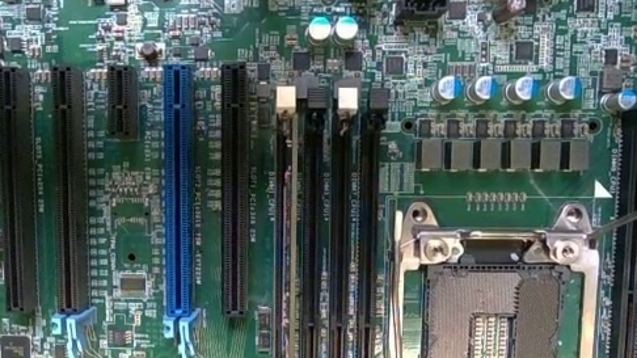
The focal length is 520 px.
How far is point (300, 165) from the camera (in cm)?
18.8
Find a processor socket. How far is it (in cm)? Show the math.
Pixel: (494, 336)
Edges: (387, 319), (595, 329)
Size in pixels = sqrt((595 - 387)^2 + (329 - 319)^2) = 208 px
True size ≈ 7.7 cm
Distance from the camera = focal length * true size / size in pixels = 520 * 7.7 / 208 = 19.2 cm
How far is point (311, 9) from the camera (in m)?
0.185
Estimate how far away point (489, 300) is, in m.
0.189
